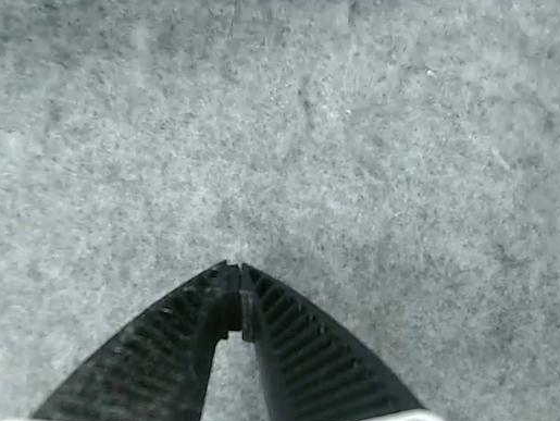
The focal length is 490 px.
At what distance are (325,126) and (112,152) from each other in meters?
0.062

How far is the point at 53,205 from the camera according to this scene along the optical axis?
0.459 feet

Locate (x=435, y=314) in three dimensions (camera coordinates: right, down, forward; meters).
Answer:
(0.043, 0.029, 0.139)

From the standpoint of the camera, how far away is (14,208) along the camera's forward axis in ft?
0.459

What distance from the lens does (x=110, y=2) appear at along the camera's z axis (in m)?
0.146

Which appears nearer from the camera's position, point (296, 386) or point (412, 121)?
point (296, 386)

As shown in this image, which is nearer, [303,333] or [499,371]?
[303,333]

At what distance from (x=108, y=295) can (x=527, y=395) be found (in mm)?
119

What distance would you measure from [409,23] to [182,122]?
0.072 meters

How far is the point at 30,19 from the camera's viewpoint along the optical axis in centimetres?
14.6

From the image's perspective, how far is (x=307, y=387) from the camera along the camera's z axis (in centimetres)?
9.1

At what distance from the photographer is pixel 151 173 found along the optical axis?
14.1 centimetres

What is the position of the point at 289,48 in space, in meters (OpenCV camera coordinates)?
(0.003, -0.047, 0.145)

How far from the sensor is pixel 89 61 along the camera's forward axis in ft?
0.474

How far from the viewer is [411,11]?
14.5cm

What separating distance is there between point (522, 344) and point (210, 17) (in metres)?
0.128

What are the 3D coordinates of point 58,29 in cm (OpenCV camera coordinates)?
(-6.5, -5.3, 14.5)

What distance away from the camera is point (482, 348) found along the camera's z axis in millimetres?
138

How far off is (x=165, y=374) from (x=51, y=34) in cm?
10.8

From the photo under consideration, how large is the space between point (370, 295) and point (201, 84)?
0.078 m
